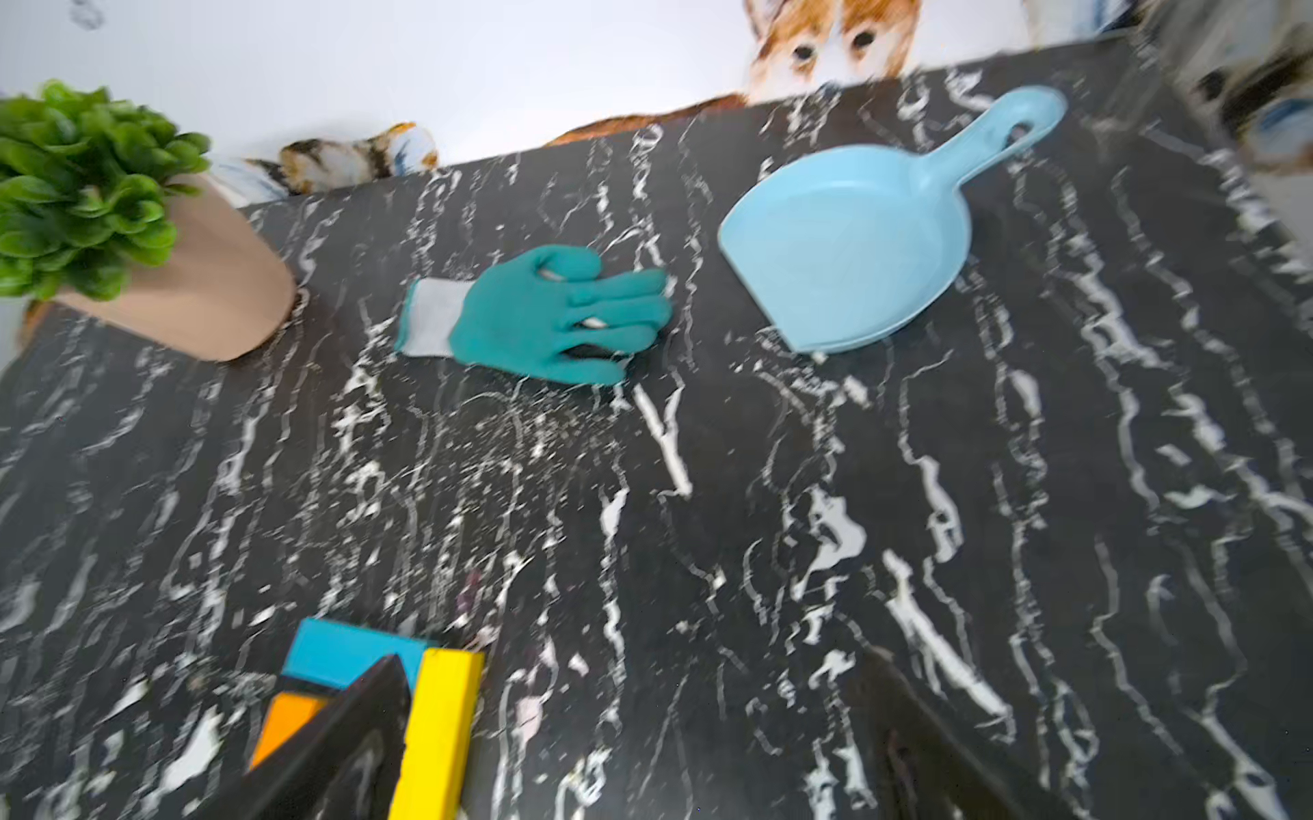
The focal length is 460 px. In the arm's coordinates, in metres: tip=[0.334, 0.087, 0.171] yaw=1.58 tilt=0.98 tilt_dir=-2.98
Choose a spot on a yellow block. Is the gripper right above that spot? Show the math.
Yellow block: at (426, 744)
Where the gripper would land: (711, 684)
Offset right in the image ≈ -0.147 m
Offset up in the image ≈ -0.028 m
Image right, in the arm's axes = (cos(yaw), sin(yaw)) = (cos(1.58), sin(1.58)) = (-0.009, 1.000)
Image up, in the arm's axes = (-sin(yaw), cos(yaw)) = (-1.000, -0.009)
Move = offset right * image right + offset up * image up = -0.147 * (-0.009, 1.000) + (-0.028) * (-1.000, -0.009) = (0.029, -0.147) m
New position = tip + move = (0.334, 0.087) + (0.029, -0.147) = (0.363, -0.060) m
Distance to move = sqrt(0.029^2 + (-0.147)^2) = 0.150 m
Lined up (within 0.02 m)? 0.150 >= 0.02, so no
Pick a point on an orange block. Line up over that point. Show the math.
Orange block: at (294, 707)
Where the gripper would land: (711, 684)
Offset right in the image ≈ -0.236 m
Offset up in the image ≈ -0.014 m
Image right, in the arm's axes = (cos(yaw), sin(yaw)) = (cos(1.58), sin(1.58)) = (-0.009, 1.000)
Image up, in the arm's axes = (-sin(yaw), cos(yaw)) = (-1.000, -0.009)
Move = offset right * image right + offset up * image up = -0.236 * (-0.009, 1.000) + (-0.014) * (-1.000, -0.009) = (0.016, -0.236) m
New position = tip + move = (0.334, 0.087) + (0.016, -0.236) = (0.350, -0.149) m
Distance to move = sqrt(0.016^2 + (-0.236)^2) = 0.237 m
Lined up already (within 0.02 m)? 0.237 >= 0.02, so no
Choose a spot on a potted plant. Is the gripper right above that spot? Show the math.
Potted plant: at (125, 240)
Where the gripper would land: (711, 684)
Offset right in the image ≈ -0.342 m
Offset up in the image ≈ 0.227 m
Image right, in the arm's axes = (cos(yaw), sin(yaw)) = (cos(1.58), sin(1.58)) = (-0.009, 1.000)
Image up, in the arm's axes = (-sin(yaw), cos(yaw)) = (-1.000, -0.009)
Move = offset right * image right + offset up * image up = -0.342 * (-0.009, 1.000) + 0.227 * (-1.000, -0.009) = (-0.224, -0.344) m
New position = tip + move = (0.334, 0.087) + (-0.224, -0.344) = (0.110, -0.257) m
Distance to move = sqrt((-0.224)^2 + (-0.344)^2) = 0.411 m
Lined up (within 0.02 m)? 0.411 >= 0.02, so no
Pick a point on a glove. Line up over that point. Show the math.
Glove: at (540, 294)
Where the gripper would land: (711, 684)
Offset right in the image ≈ -0.106 m
Offset up in the image ≈ 0.232 m
Image right, in the arm's axes = (cos(yaw), sin(yaw)) = (cos(1.58), sin(1.58)) = (-0.009, 1.000)
Image up, in the arm's axes = (-sin(yaw), cos(yaw)) = (-1.000, -0.009)
Move = offset right * image right + offset up * image up = -0.106 * (-0.009, 1.000) + 0.232 * (-1.000, -0.009) = (-0.231, -0.108) m
New position = tip + move = (0.334, 0.087) + (-0.231, -0.108) = (0.103, -0.021) m
Distance to move = sqrt((-0.231)^2 + (-0.108)^2) = 0.255 m
Lined up already (within 0.02 m)? 0.255 >= 0.02, so no
